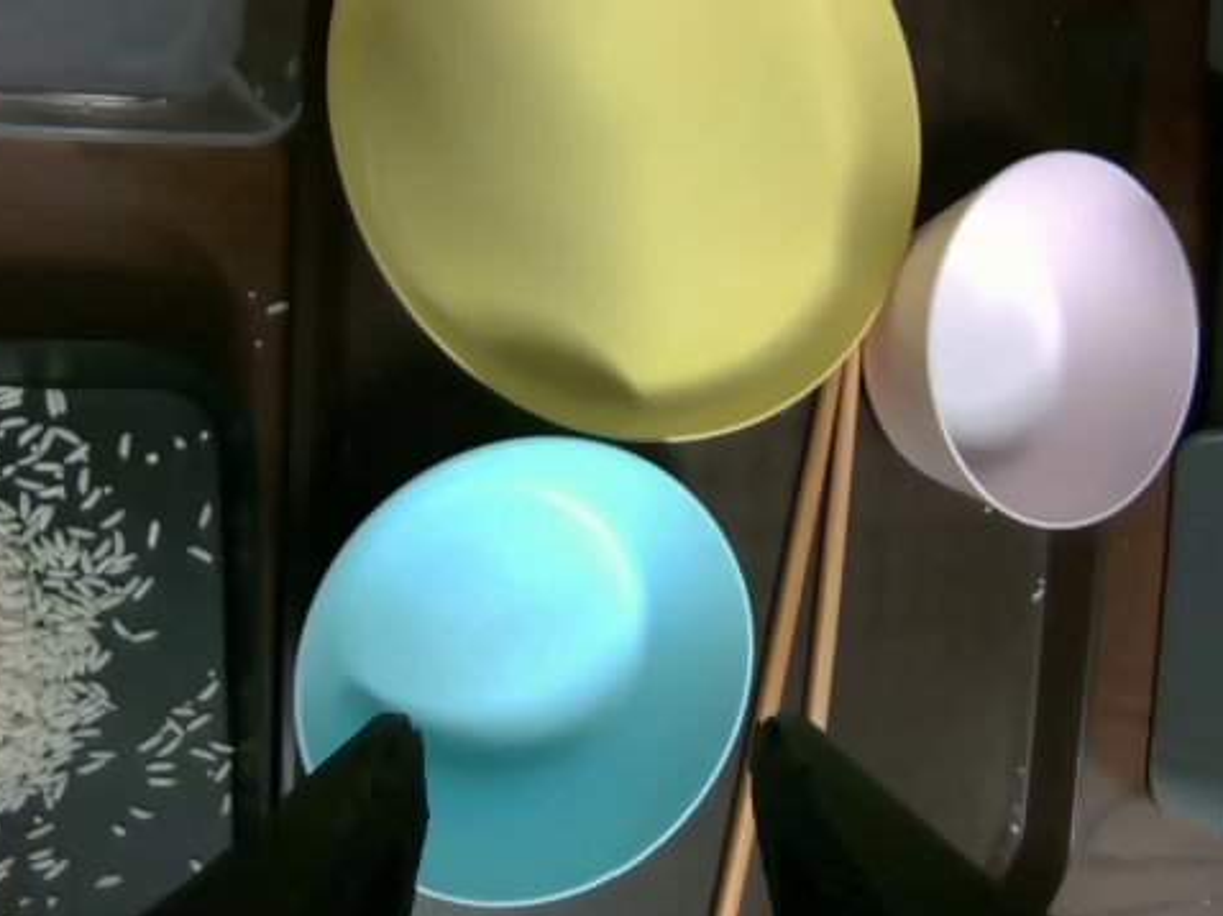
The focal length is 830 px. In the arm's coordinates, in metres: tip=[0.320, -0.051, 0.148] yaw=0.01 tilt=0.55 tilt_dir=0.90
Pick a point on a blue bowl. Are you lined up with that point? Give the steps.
Blue bowl: pixel (528, 651)
Going straight down, the gripper lands at: (387, 562)
Gap right in the image ≈ 0.044 m
Gap up in the image ≈ -0.029 m
Image right, in the arm's axes = (cos(yaw), sin(yaw)) = (cos(0.01), sin(0.01)) = (1.000, 0.010)
Image up, in the arm's axes = (-sin(yaw), cos(yaw)) = (-0.010, 1.000)
Move = gap right · image right + gap up · image up = 0.044 · (1.000, 0.010) + (-0.029) · (-0.010, 1.000) = (0.044, -0.029) m
Target = tip + move = (0.320, -0.051) + (0.044, -0.029) = (0.364, -0.080) m
Length of the move = √(0.044² + (-0.029)²) = 0.053 m
Lined up (within 0.02 m)? 0.053 ≥ 0.02, so no
